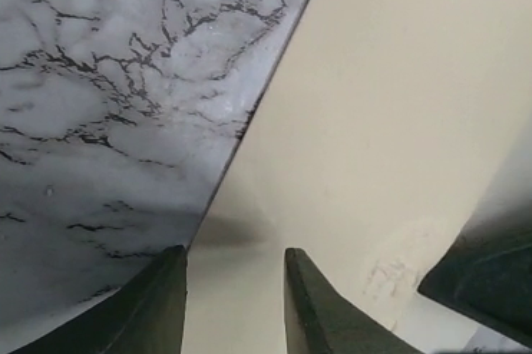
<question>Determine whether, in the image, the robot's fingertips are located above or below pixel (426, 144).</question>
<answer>In the image, the robot's fingertips are below pixel (426, 144).</answer>
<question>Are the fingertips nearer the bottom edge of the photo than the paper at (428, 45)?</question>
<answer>Yes.</answer>
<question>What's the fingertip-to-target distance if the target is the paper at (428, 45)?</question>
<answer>The fingertips are 3.3 in from the paper at (428, 45).</answer>
